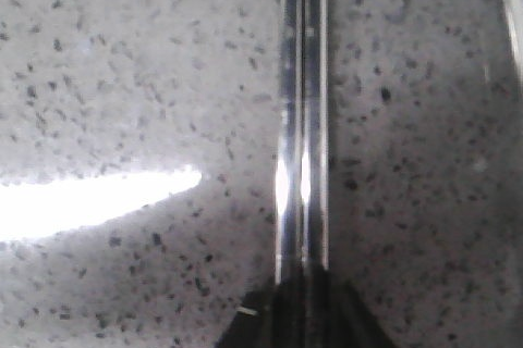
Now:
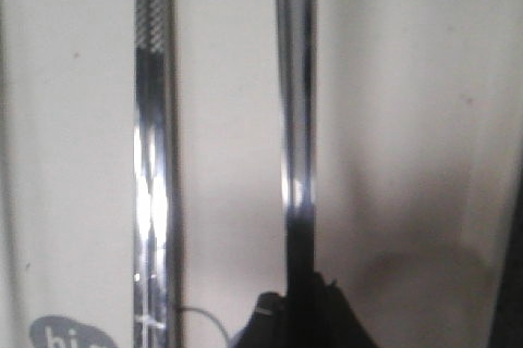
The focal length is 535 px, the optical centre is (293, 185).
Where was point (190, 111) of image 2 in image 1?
out of view
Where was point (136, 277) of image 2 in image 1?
out of view
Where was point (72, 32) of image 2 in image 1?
out of view
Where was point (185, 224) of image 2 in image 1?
out of view
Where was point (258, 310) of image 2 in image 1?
on the gripper
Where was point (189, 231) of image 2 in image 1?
out of view
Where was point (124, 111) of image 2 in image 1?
out of view
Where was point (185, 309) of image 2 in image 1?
out of view
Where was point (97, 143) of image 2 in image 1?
out of view
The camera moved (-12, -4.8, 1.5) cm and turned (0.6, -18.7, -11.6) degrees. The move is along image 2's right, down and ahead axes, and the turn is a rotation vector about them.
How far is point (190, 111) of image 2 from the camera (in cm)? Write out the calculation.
Same point in image 1: out of view, so can't triangulate
Depth by eye ≈ 13.8 cm
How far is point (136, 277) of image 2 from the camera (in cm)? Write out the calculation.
Same point in image 1: out of view, so can't triangulate
Depth by eye ≈ 15.3 cm
